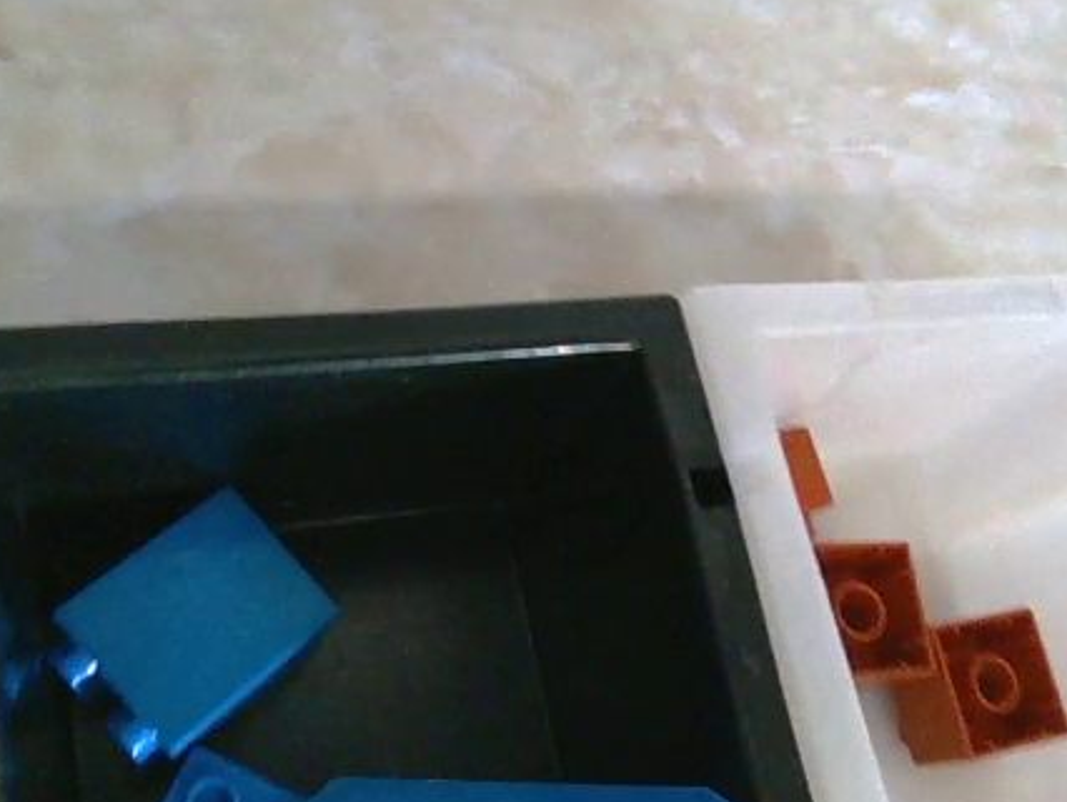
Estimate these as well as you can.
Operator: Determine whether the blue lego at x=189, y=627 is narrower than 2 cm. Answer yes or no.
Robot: no
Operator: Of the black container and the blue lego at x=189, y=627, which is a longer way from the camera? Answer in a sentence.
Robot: Measured from the camera, the farther of the black container and the blue lego at x=189, y=627 is the black container.
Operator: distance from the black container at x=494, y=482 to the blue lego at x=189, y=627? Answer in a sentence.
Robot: The black container at x=494, y=482 and the blue lego at x=189, y=627 are 7.3 cm apart.
